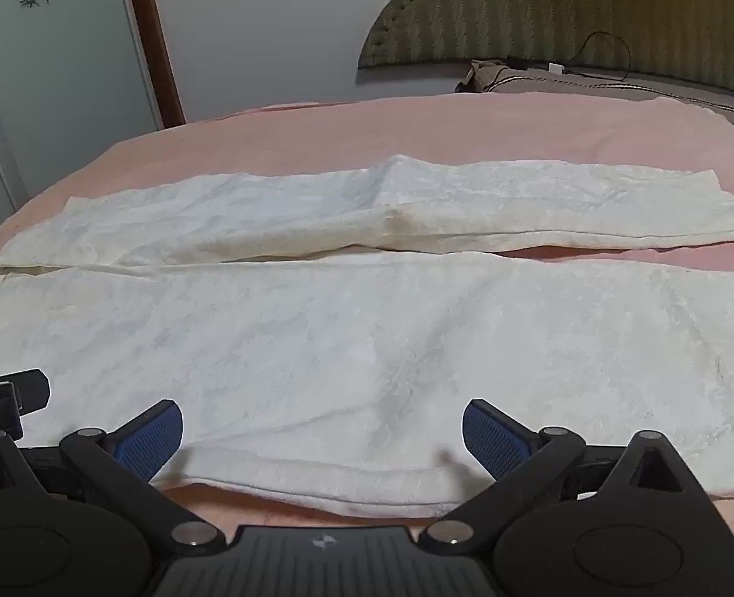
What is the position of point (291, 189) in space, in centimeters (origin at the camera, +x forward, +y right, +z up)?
(41.2, -7.2, 10.6)

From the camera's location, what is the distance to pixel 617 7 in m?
1.08

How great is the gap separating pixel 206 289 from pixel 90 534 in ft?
0.92

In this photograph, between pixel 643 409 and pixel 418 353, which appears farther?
pixel 418 353

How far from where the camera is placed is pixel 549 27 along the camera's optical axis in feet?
3.88

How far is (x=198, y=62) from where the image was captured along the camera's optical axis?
1420 millimetres

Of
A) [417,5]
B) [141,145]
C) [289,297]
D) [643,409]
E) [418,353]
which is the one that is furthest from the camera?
[417,5]

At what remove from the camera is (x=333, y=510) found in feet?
0.54

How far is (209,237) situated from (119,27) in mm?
1672

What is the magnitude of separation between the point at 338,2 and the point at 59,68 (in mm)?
983

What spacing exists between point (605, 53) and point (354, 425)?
159.3 centimetres

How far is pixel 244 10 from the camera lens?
1.29 m

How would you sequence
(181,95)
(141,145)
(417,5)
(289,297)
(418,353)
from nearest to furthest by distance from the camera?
(418,353), (289,297), (141,145), (417,5), (181,95)

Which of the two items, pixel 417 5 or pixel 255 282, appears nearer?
pixel 255 282

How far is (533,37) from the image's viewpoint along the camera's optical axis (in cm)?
121.5

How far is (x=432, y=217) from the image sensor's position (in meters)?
0.30

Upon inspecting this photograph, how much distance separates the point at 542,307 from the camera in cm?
24.5

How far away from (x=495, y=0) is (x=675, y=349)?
55.76 inches

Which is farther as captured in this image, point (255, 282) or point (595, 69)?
point (595, 69)

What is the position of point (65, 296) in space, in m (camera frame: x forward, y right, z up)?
(0.336, -0.278, 0.005)

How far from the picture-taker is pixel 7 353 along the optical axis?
11.63 inches

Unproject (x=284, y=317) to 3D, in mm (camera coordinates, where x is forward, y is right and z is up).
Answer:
(283, -54, -13)

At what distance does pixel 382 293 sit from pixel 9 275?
47.5 cm
